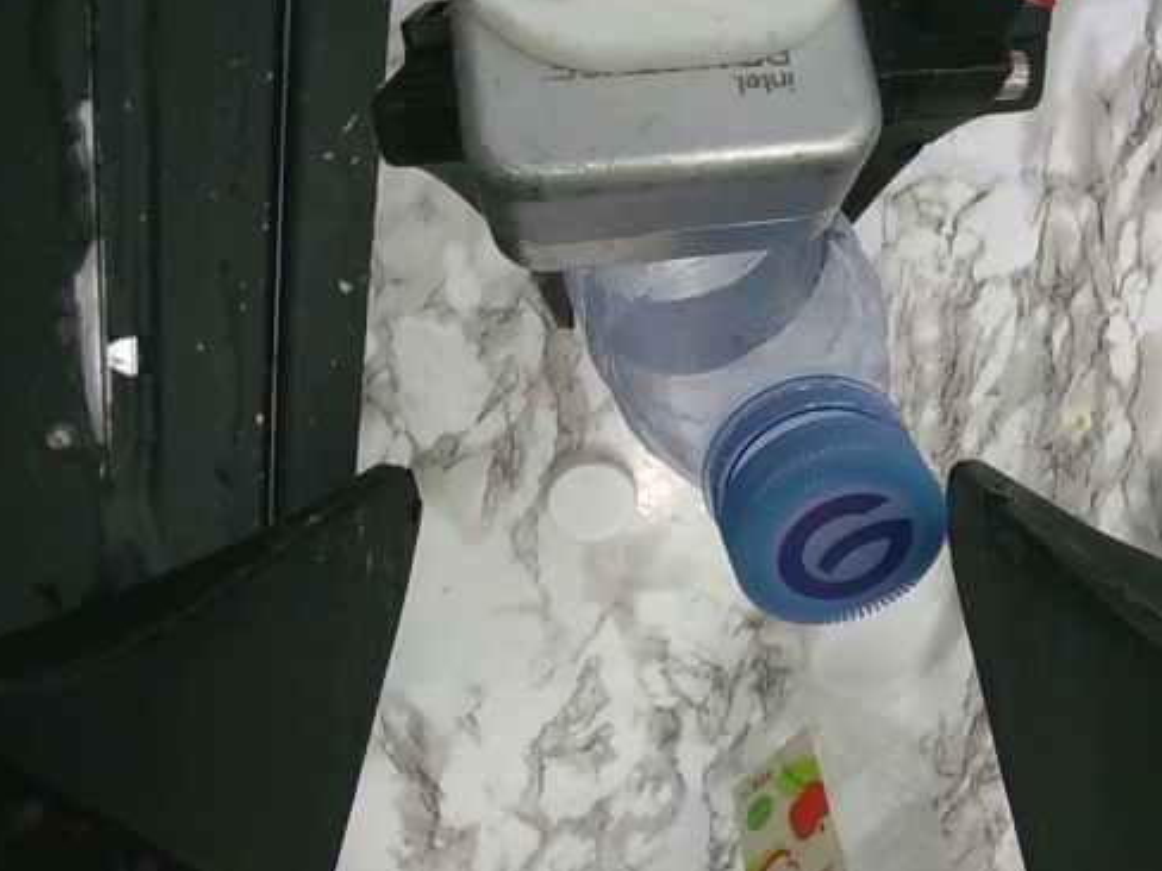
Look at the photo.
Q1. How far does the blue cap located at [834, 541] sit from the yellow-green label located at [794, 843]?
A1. About 33.0 cm.

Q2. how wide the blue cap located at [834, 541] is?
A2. About 2.9 cm.

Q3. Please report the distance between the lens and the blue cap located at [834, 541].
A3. About 12.8 cm.

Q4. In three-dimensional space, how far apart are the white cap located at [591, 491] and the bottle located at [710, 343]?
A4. About 27.0 cm.

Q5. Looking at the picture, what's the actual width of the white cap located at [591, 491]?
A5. About 3.9 cm.

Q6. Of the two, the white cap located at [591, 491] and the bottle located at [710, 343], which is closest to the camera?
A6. The bottle.

